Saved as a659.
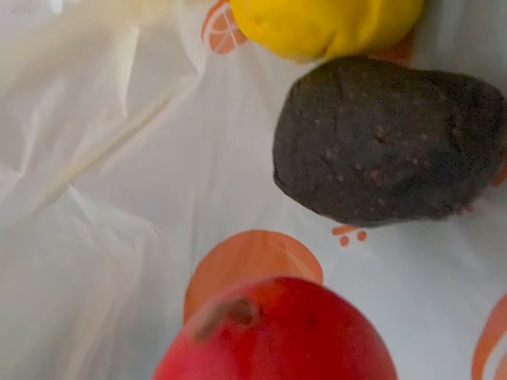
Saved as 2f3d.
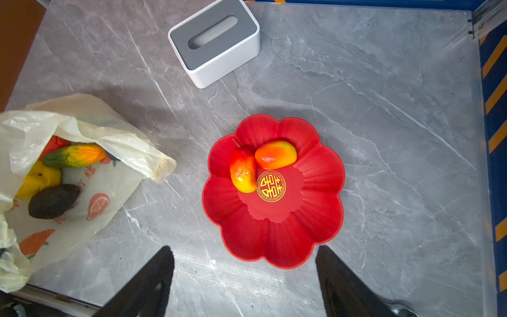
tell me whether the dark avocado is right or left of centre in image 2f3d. left
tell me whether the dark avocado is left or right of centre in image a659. right
